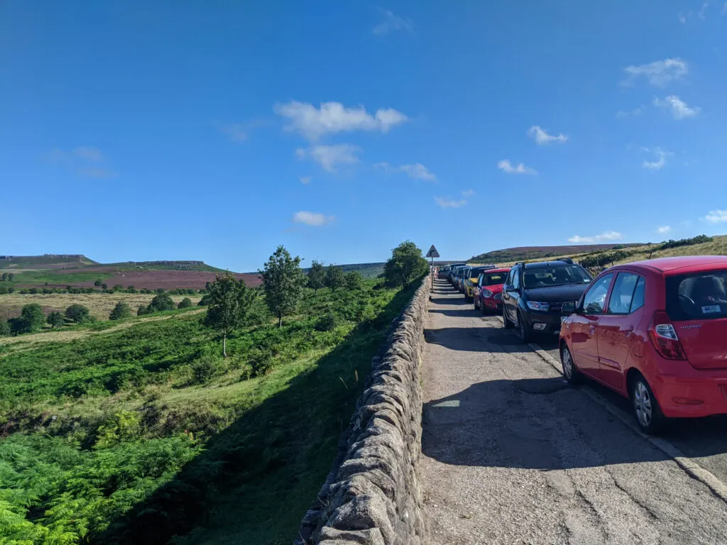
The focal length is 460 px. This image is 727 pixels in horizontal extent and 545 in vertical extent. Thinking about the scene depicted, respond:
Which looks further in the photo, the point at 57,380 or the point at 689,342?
the point at 57,380

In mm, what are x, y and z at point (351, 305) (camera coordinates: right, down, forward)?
(-982, 2610, 36406)

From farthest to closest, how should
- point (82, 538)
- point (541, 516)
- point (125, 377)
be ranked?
1. point (125, 377)
2. point (82, 538)
3. point (541, 516)

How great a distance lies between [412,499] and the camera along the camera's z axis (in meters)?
3.48

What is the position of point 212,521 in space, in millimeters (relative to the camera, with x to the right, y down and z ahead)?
(-2215, 3664, 6762)

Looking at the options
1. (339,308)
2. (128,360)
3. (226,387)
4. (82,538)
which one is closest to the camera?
(82,538)

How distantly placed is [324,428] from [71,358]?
35.3 metres

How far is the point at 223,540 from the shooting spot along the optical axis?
5840 millimetres

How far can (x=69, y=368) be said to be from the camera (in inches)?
1242

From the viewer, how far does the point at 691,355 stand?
4277 millimetres

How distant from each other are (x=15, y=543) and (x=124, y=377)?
2008 centimetres

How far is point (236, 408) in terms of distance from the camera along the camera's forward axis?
1316 cm

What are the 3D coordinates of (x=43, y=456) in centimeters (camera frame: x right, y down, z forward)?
(-846, 488, 1219)

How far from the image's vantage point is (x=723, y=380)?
13.7 ft

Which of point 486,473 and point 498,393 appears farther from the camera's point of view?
point 498,393

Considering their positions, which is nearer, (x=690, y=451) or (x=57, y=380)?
(x=690, y=451)

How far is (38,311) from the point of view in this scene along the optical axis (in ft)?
225

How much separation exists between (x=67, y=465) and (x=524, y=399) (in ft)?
34.6

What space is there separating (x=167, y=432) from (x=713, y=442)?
42.6 ft

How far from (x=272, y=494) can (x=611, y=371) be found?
5051 millimetres

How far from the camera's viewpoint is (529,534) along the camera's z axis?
10.8 ft

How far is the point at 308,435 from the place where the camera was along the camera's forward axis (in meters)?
8.73

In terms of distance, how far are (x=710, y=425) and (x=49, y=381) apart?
3056 cm
